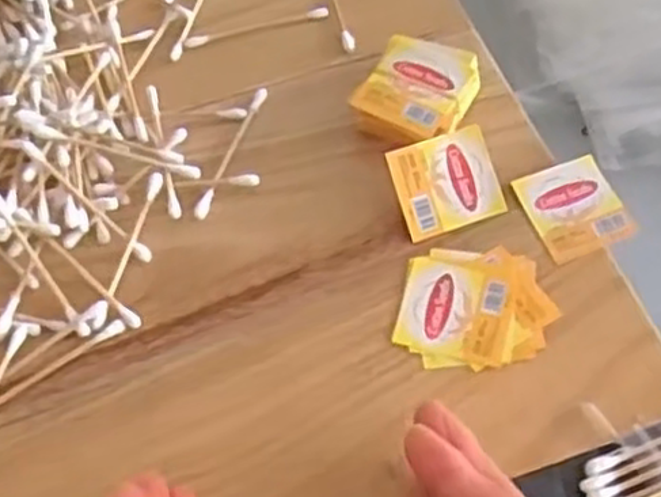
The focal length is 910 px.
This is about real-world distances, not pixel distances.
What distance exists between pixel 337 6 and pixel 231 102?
7.7cm

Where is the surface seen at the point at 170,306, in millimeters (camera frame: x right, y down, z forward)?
(-65, 23, 370)

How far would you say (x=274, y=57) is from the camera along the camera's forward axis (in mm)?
433

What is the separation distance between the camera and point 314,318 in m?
0.37

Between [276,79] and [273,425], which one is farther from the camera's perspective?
[276,79]

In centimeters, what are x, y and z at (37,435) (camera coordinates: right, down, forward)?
(-11.1, 7.1, 34.6)

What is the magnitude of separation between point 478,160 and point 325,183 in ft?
0.22

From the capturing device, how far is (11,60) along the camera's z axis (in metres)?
0.41

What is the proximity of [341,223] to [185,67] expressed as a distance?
0.375ft

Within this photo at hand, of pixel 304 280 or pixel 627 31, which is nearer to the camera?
pixel 304 280

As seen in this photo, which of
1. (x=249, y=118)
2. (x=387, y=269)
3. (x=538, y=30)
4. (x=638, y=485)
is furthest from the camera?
(x=538, y=30)

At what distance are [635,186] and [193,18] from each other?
233 millimetres

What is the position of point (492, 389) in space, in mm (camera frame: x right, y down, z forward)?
(62, 53, 348)

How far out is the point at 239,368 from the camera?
355mm

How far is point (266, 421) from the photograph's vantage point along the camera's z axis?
344 millimetres

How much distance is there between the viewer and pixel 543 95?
1.500 feet

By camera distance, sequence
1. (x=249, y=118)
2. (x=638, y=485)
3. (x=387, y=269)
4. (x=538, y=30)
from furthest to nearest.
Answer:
1. (x=538, y=30)
2. (x=249, y=118)
3. (x=387, y=269)
4. (x=638, y=485)

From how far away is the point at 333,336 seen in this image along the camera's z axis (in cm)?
36.1

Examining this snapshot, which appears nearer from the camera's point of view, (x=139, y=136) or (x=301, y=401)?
(x=301, y=401)

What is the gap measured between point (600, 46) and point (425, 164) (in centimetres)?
13.7

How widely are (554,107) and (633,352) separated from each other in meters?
0.15

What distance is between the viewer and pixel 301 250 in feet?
1.25

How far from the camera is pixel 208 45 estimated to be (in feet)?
1.43
